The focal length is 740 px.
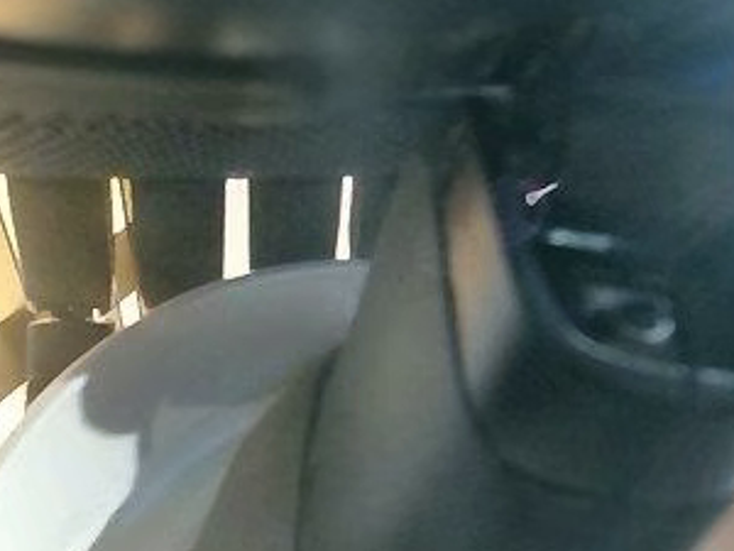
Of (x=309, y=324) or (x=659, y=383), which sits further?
(x=309, y=324)

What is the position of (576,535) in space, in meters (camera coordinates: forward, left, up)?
(0.055, -0.015, -0.019)

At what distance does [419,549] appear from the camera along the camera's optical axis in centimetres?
6.0

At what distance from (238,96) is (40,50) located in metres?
0.016

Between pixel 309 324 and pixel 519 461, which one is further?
pixel 309 324

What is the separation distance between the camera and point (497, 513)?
5.5 centimetres

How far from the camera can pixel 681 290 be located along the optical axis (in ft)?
0.176

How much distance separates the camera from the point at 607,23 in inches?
2.42

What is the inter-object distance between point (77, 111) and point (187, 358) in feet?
0.101

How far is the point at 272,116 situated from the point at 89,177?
2.3cm

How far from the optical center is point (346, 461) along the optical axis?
2.64 inches

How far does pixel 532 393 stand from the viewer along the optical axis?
5.0cm

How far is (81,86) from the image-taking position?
64 millimetres

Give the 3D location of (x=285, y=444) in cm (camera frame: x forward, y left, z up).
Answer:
(8.6, 1.0, -2.0)

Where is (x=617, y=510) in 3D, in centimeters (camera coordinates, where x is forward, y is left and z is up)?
(5.4, -1.8, -1.7)

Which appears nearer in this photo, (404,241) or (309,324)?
(404,241)

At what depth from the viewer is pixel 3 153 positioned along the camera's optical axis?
0.244 ft

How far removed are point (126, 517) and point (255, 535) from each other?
0.016 metres

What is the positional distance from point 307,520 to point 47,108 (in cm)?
4.7

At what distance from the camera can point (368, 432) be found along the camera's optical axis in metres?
0.063

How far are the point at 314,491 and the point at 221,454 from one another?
16 millimetres
